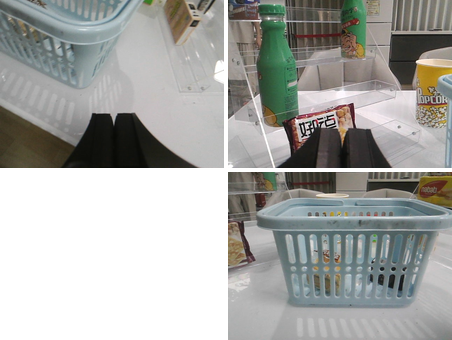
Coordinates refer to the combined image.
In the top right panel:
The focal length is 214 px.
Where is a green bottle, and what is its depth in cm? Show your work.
Pixel: (277, 70)
Endpoints: (256, 67), (295, 62)
Apparent size = √((295 − 256)² + (67 − 62)²) = 39 px
Physical size ≈ 6.4 cm
Depth = focal length × physical size / apparent size = 214 × 6.4 / 39 = 35.1 cm
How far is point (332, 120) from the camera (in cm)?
38.6
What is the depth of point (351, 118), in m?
0.415
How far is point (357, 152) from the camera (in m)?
0.091
